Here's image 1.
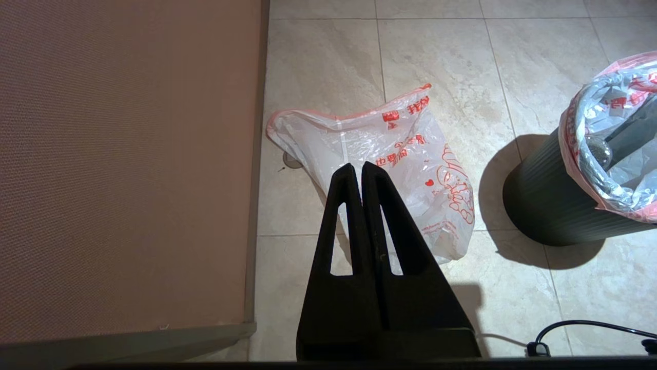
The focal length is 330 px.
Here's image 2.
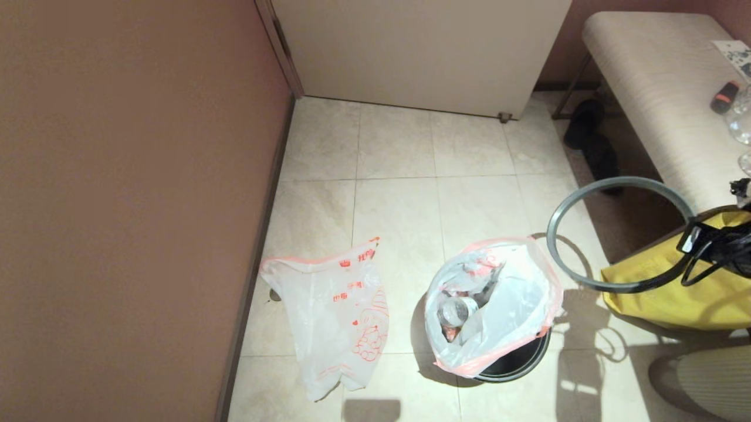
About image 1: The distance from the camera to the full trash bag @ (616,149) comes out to 51.4 cm.
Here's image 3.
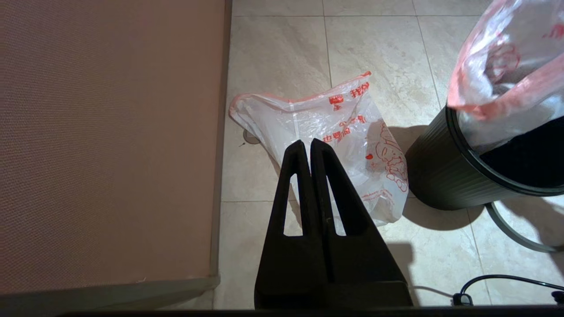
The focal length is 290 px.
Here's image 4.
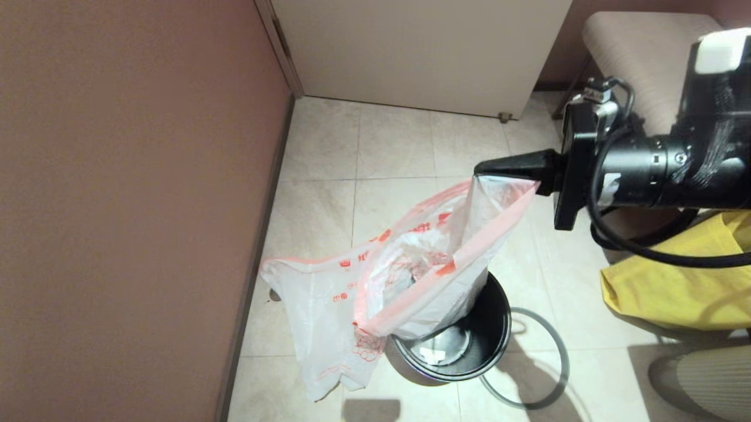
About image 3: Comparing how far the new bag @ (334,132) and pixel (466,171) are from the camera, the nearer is pixel (466,171).
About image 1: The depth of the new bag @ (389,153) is 73.3 cm.
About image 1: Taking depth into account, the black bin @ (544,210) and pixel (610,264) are 23.5 cm apart.
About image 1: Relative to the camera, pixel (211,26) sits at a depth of 46.5 cm.
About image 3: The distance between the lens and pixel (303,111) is 77.0 cm.
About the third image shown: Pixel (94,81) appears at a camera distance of 24.5 cm.
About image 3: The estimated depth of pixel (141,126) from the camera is 32.2 cm.
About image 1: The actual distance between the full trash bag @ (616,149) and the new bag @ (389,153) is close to 38.0 cm.
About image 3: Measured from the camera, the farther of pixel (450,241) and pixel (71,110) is pixel (450,241).
